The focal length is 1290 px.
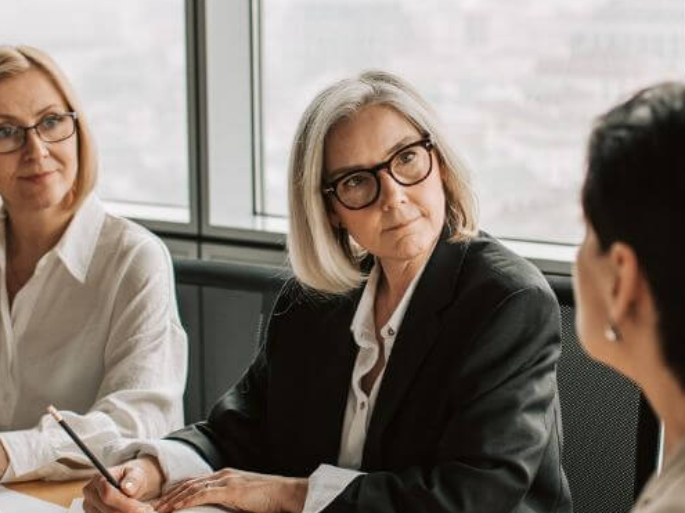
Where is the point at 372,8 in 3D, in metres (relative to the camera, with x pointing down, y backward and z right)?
(-0.60, -3.16, 0.07)

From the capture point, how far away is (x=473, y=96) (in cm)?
299

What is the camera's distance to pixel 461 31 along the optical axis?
3.00 m

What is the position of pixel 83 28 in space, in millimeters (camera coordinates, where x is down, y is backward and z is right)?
(-646, -3680, -732)

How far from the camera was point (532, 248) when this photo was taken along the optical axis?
2856 millimetres

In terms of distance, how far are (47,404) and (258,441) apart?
1.66 feet

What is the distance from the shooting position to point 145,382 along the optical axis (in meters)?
2.25

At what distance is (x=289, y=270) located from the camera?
2.33m

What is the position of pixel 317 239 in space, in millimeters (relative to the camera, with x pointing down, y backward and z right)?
(-27, -2082, -40)

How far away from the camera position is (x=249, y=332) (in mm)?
2594

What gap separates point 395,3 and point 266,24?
39 centimetres

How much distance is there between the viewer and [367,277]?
2105mm

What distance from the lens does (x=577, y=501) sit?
2.04 m

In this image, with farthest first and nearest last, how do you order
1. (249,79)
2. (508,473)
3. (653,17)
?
(249,79) → (653,17) → (508,473)

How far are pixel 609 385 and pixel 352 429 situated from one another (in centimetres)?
41

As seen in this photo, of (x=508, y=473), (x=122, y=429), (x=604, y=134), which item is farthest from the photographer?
(x=122, y=429)

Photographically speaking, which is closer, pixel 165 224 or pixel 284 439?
pixel 284 439

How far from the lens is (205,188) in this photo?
10.8 feet

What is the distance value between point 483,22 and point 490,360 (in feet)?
4.31

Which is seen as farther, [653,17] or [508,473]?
[653,17]

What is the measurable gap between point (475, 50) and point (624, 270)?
2063mm

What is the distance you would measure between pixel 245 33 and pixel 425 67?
51 cm

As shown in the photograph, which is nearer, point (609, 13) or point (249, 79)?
point (609, 13)
